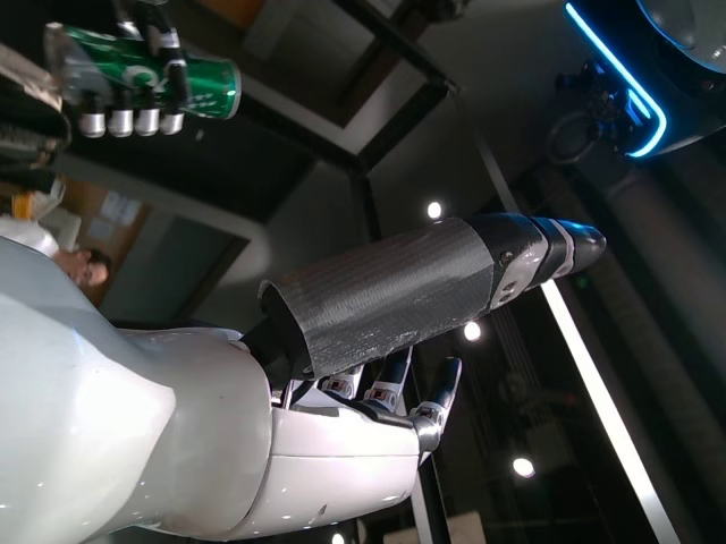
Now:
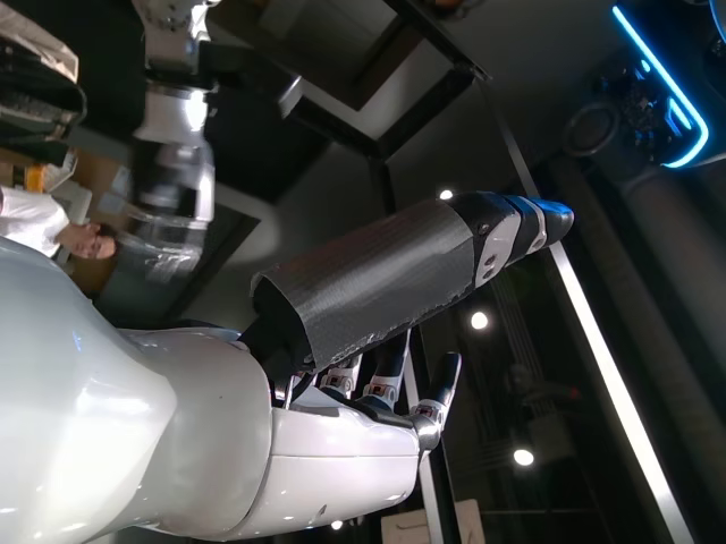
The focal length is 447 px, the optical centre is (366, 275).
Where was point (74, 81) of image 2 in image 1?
[58, 109]
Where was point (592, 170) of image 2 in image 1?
[576, 177]
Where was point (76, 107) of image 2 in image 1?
[61, 133]
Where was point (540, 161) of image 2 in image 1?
[525, 171]
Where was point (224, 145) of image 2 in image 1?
[211, 169]
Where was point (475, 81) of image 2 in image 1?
[449, 93]
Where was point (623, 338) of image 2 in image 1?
[616, 342]
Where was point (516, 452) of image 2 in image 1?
[516, 462]
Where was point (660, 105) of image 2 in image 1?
[620, 97]
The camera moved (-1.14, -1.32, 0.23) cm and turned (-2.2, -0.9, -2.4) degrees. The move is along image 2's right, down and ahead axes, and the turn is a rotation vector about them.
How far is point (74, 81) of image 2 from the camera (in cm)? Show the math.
Match in image 1: (58, 109)
Lens distortion: small
Without the rotation = (58, 109) rotated by (2.2, 0.9, 2.4) degrees = (71, 78)
Disparity in x = 71 - 74 = -3 px, too small to triangulate
Depth ≈ 161.3 cm
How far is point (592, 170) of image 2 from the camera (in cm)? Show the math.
Match in image 1: (576, 177)
Lens distortion: small
Without the rotation = (576, 177) rotated by (2.2, 0.9, 2.4) degrees = (591, 167)
Disparity in y = 167 - 170 = -3 px, too small to triangulate
Depth ≈ 319.4 cm
